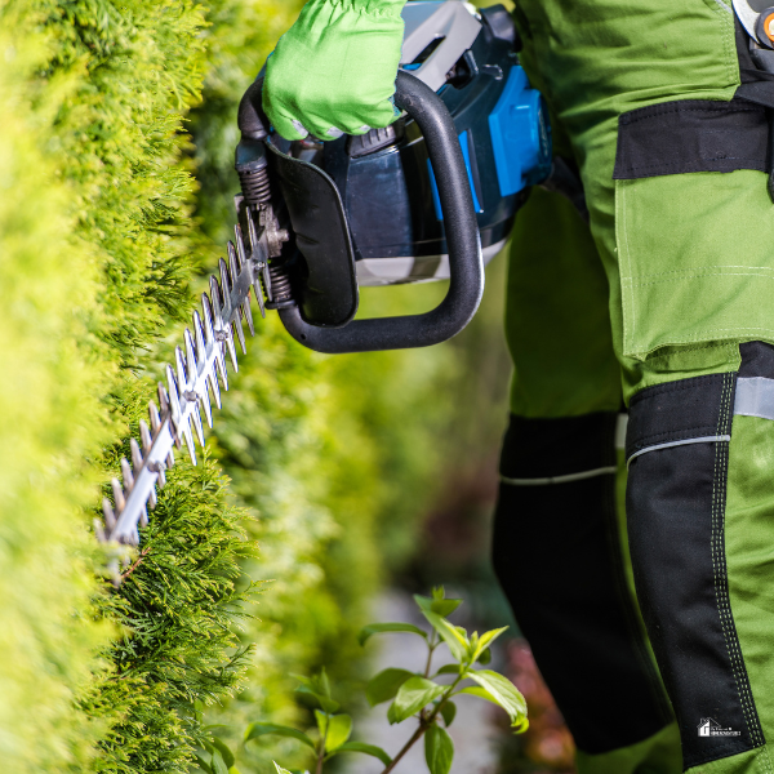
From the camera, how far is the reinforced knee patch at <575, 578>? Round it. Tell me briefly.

1.27 meters or so.

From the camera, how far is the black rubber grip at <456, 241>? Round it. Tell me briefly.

0.93 meters or so.

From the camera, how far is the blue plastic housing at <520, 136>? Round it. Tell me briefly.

1.05 meters or so.

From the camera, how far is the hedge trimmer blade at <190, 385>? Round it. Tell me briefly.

0.88 meters or so.

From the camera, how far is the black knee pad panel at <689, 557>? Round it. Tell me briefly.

0.90 meters or so.

